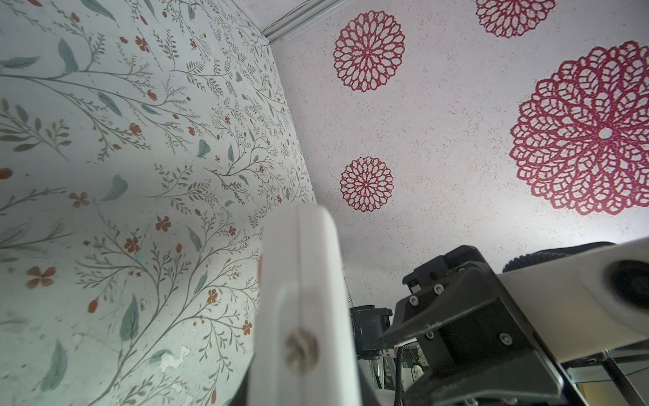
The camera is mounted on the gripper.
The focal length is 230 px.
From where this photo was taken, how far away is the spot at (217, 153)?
34.3 cm

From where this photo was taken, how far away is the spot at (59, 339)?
14.7 cm

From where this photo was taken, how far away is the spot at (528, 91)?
58.6 cm

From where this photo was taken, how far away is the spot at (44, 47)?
17.9 cm

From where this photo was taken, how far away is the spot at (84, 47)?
20.7 cm

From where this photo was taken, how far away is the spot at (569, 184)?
58.8 cm

